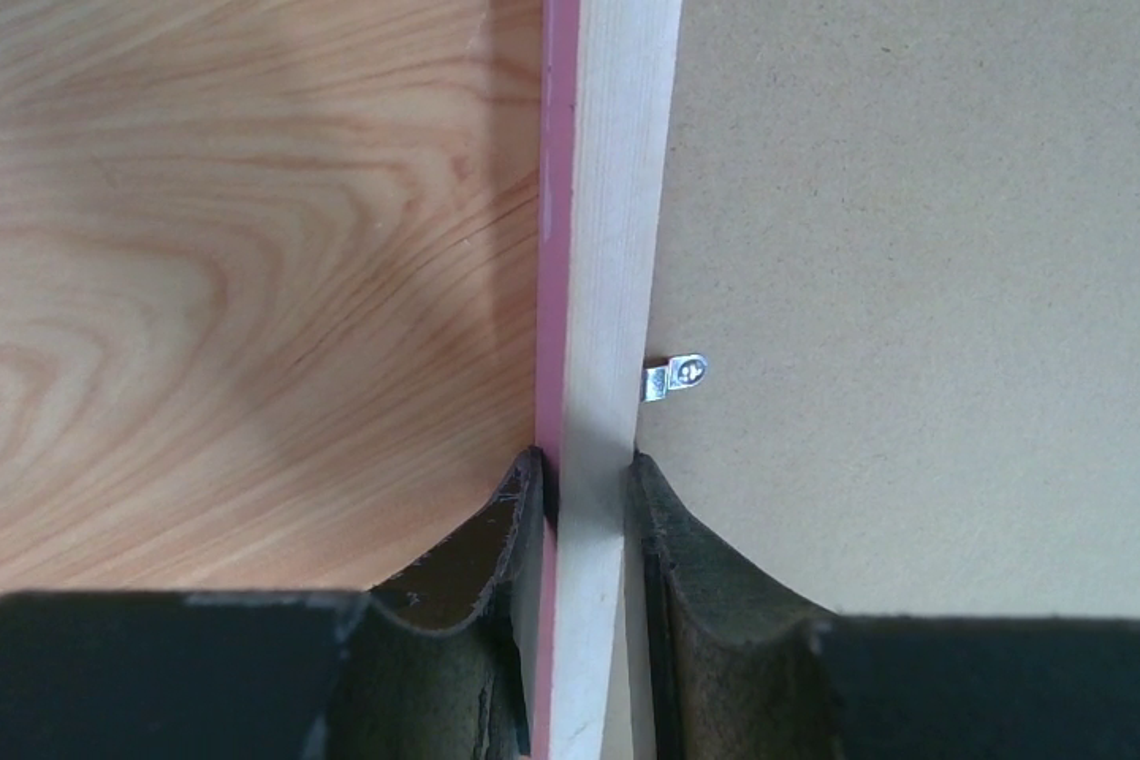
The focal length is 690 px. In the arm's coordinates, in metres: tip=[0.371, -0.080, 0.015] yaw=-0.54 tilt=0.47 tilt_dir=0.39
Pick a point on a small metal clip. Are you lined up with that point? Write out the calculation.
Small metal clip: pixel (681, 371)
Going straight down, the gripper lands at: (587, 466)
Error right in the picture ~ 0.022 m
Error up in the picture ~ 0.017 m
Picture right, in the arm's axes = (cos(yaw), sin(yaw)) = (cos(-0.54), sin(-0.54)) = (0.858, -0.514)
Picture up, in the arm's axes = (-sin(yaw), cos(yaw)) = (0.514, 0.858)
Move = error right * picture right + error up * picture up = 0.022 * (0.858, -0.514) + 0.017 * (0.514, 0.858) = (0.028, 0.003) m
Goal = tip + move = (0.371, -0.080) + (0.028, 0.003) = (0.399, -0.077) m
Length of the move = sqrt(0.028**2 + 0.003**2) = 0.028 m
Lined up (within 0.02 m)? 0.028 >= 0.02, so no
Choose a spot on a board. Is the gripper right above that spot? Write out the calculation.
Board: pixel (224, 178)
Going straight down, the gripper lands at: (587, 466)
Error right in the picture ~ -0.059 m
Error up in the picture ~ 0.064 m
Picture right, in the arm's axes = (cos(yaw), sin(yaw)) = (cos(-0.54), sin(-0.54)) = (0.858, -0.514)
Picture up, in the arm's axes = (-sin(yaw), cos(yaw)) = (0.514, 0.858)
Move = error right * picture right + error up * picture up = -0.059 * (0.858, -0.514) + 0.064 * (0.514, 0.858) = (-0.018, 0.085) m
Goal = tip + move = (0.371, -0.080) + (-0.018, 0.085) = (0.353, 0.005) m
Length of the move = sqrt((-0.018)**2 + 0.085**2) = 0.087 m
Lined up (within 0.02 m)? 0.087 >= 0.02, so no
